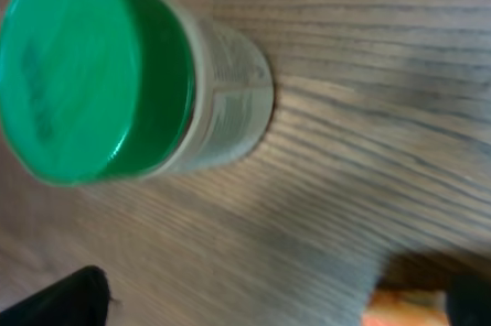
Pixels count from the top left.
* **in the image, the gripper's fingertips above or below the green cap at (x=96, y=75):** below
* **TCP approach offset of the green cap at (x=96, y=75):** 1.0 inches
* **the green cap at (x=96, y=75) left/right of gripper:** left
